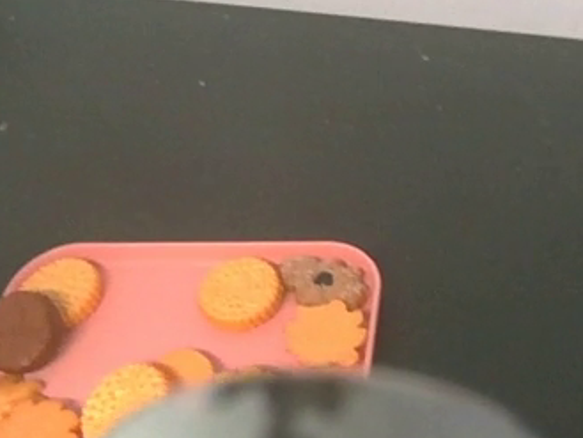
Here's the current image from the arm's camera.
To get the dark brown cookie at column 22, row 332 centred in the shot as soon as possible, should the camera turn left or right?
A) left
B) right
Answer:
A) left
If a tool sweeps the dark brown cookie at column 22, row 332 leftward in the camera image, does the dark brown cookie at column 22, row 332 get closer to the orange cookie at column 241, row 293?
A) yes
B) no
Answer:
B) no
